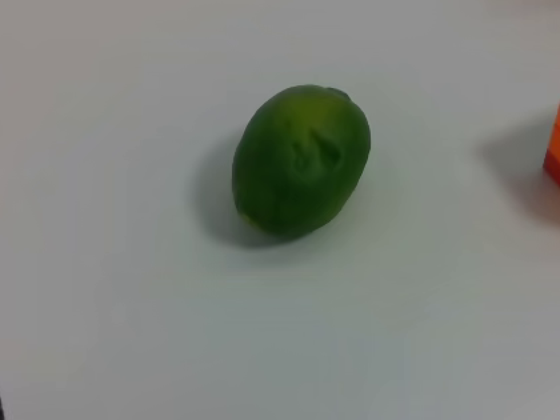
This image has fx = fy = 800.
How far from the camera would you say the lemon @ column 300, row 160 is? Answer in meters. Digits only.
0.313
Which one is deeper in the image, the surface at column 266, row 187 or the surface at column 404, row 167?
surface at column 404, row 167
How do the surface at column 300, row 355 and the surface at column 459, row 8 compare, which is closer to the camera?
surface at column 300, row 355
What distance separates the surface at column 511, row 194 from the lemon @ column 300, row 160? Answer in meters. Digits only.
0.105
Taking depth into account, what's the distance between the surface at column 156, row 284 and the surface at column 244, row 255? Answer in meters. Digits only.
0.040
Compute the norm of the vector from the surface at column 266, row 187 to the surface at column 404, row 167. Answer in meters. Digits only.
0.083
